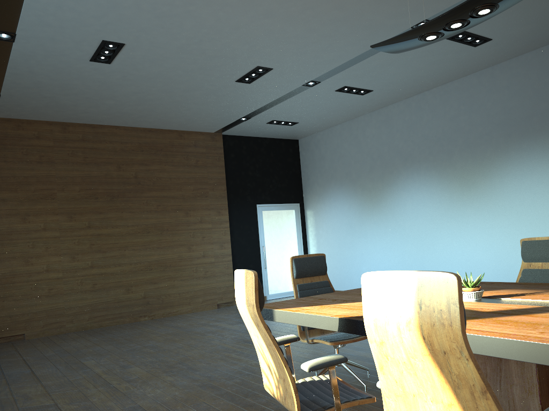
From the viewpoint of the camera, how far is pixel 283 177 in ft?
36.6

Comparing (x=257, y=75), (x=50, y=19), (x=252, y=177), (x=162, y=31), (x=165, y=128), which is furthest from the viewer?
(x=252, y=177)

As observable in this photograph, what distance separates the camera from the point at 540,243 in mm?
3900

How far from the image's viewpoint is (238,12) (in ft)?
16.5

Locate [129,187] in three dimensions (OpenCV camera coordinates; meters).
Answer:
(-2.75, -0.76, 9.01)

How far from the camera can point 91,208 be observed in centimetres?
860

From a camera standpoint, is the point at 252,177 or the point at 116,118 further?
the point at 252,177

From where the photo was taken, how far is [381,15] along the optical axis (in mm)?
5340

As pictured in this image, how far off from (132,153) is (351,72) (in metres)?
4.44

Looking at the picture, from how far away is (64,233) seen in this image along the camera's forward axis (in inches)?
327

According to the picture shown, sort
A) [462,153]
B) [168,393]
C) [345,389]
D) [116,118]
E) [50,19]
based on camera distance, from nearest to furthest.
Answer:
[345,389]
[168,393]
[50,19]
[462,153]
[116,118]

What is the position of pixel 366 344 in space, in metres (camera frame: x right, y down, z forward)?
(1.06, 1.35, 5.49)

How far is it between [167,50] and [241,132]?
4.52 meters

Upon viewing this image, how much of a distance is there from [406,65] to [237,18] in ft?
9.83

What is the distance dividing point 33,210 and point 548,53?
8338 mm

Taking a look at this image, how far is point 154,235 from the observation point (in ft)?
30.2

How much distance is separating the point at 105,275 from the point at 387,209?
5.45 meters

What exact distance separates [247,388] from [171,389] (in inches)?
28.6

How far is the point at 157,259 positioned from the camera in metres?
9.20

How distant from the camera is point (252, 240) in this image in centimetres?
1055

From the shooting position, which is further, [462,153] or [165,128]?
[165,128]

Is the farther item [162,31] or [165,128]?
[165,128]

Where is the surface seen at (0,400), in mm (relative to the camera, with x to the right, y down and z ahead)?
(-2559, 1614, 4433)
